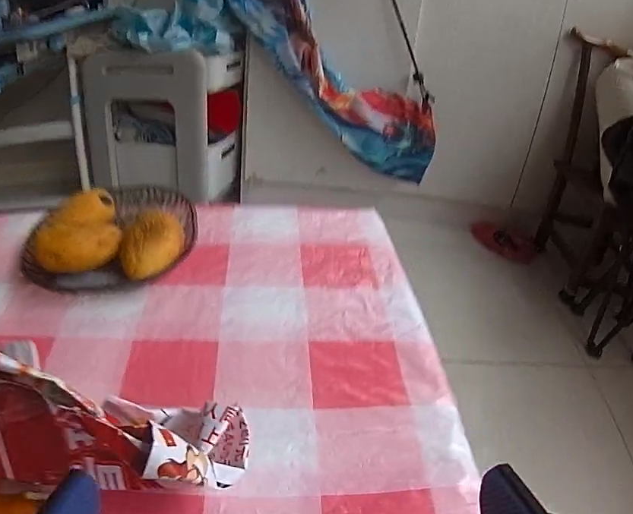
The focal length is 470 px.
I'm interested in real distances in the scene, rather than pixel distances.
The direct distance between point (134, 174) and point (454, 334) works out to 89.2 centimeters.
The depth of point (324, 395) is 24.4 centimeters.
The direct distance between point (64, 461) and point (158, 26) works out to 106.2 centimeters.
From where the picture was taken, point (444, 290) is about 105.6 centimeters away.
